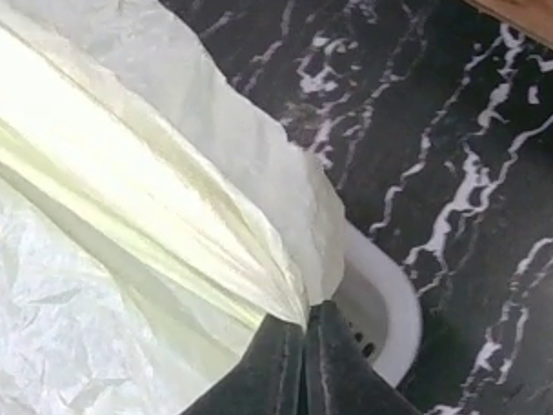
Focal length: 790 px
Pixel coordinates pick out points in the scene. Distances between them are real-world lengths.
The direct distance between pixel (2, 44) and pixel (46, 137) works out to 2.4 cm.
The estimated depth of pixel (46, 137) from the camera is 16.1 cm.
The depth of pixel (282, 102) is 52.5 cm.
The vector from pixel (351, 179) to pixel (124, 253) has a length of 33.6 cm.
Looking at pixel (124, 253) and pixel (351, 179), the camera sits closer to pixel (124, 253).
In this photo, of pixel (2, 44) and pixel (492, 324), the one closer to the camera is pixel (2, 44).
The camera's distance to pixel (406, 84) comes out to 49.0 cm.
